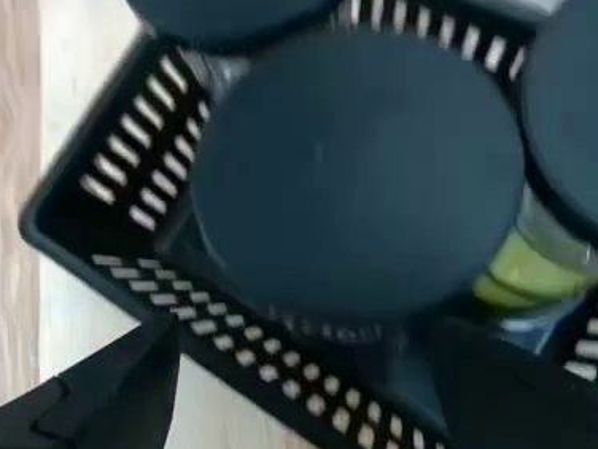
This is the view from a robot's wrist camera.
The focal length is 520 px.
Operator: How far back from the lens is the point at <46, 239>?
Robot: Roughly 0.124 metres.
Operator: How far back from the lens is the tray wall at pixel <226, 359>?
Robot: Roughly 0.119 metres.
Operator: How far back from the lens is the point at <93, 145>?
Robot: Roughly 0.138 metres.
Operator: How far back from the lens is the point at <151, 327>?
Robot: Roughly 0.095 metres.
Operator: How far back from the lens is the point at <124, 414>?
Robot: Roughly 0.071 metres.
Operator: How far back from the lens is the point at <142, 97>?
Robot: Roughly 0.147 metres.
